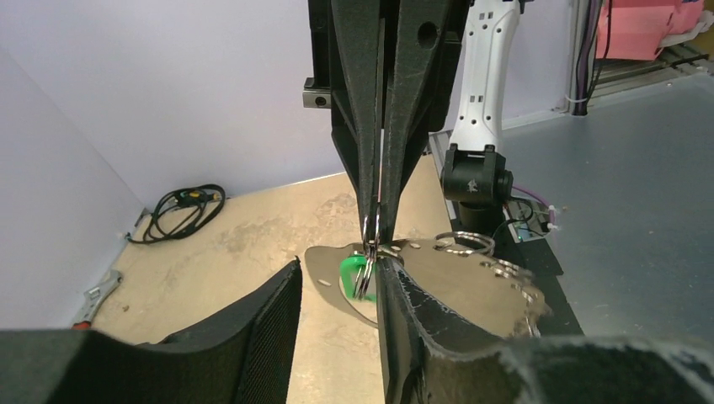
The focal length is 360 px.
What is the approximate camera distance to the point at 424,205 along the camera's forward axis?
64.8cm

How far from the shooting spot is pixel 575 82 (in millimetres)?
684

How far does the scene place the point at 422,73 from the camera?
137 mm

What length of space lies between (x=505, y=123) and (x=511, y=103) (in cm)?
4.2

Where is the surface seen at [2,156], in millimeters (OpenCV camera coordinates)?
(-637, -85, 634)

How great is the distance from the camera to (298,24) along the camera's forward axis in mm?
651

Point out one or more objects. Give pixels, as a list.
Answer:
- green key (352,272)

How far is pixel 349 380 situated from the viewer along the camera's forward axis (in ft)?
1.465

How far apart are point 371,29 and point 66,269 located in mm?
836

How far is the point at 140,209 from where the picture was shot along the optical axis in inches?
36.17

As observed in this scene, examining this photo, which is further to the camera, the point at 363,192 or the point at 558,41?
the point at 558,41

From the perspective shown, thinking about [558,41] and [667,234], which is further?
[558,41]

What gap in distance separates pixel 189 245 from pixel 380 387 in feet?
1.685

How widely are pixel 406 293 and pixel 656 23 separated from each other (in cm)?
98.4

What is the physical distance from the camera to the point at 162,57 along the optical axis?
690 millimetres

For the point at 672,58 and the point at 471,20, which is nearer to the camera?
the point at 471,20

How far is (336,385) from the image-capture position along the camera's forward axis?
0.446 metres

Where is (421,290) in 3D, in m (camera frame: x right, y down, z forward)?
(0.018, 0.026, 0.109)
